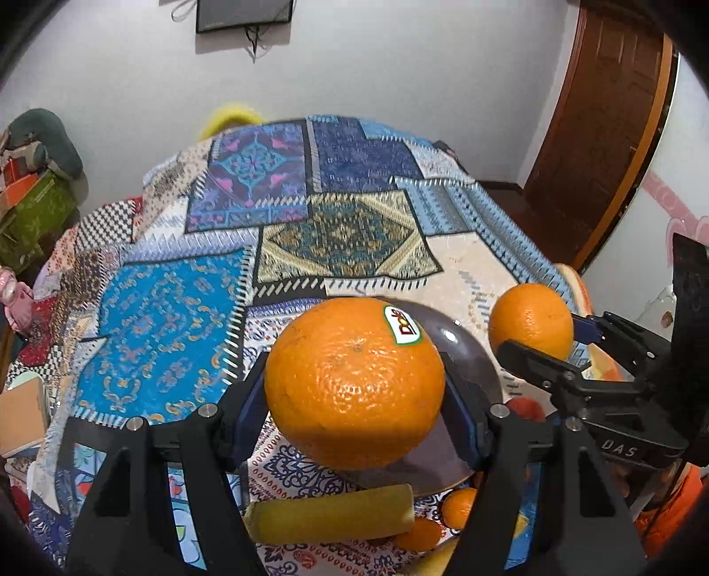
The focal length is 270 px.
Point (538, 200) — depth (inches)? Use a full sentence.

Point (538, 200) lies at roughly 68.1 in from the camera.

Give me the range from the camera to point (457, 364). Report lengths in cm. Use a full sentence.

From where the picture was taken, point (457, 364) is about 25.0 cm away.

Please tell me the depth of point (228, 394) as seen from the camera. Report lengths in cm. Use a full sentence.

The camera is separated from point (228, 394) by 8.0 cm.

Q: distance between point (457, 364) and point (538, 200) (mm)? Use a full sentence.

The real-world distance between point (457, 364) and point (538, 200) is approximately 2134 mm.

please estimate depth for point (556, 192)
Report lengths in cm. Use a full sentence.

From the lens, point (556, 192) is about 154.4 cm away.

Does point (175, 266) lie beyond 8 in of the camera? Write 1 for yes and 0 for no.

1

